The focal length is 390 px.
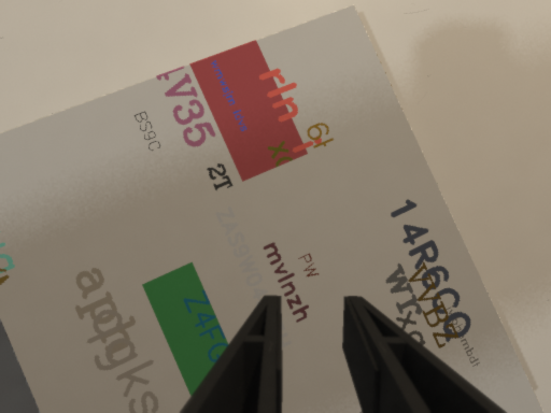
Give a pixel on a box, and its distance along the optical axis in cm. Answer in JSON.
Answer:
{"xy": [231, 223], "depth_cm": 16.1}

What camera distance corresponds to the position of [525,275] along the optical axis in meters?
0.201

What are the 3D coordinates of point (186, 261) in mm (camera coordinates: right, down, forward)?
(-35, 22, 157)

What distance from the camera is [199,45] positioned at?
0.617 ft

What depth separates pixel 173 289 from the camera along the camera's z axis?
0.509 ft

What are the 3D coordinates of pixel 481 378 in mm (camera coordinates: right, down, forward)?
(89, 74, 170)

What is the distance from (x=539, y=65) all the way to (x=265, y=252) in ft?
0.604

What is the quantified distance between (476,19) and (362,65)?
0.282 ft

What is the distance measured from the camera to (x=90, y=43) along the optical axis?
0.181 m

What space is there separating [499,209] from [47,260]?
210 mm

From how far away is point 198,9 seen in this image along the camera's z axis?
0.190 m

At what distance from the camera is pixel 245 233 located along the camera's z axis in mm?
161

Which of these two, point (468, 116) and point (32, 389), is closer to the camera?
point (32, 389)

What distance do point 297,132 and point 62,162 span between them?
3.74 inches

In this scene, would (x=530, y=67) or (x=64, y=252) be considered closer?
(x=64, y=252)

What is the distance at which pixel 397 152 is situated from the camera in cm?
17.4

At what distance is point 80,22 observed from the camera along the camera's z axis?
7.14 inches

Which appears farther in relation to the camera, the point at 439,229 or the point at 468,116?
the point at 468,116
